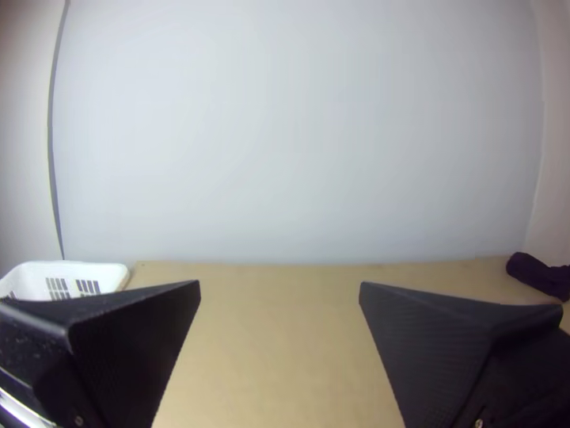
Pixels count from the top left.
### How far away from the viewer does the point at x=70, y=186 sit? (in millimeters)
Roughly 644 mm from the viewpoint.

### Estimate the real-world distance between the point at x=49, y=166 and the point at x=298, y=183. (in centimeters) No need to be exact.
Around 79 cm, point to point.

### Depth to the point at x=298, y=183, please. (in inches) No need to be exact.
It's 28 in away.

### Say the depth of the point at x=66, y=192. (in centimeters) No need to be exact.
About 65 cm from the camera.

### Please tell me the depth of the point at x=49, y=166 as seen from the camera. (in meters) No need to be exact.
It's roughly 0.62 m from the lens.

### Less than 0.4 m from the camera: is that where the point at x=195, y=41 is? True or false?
false

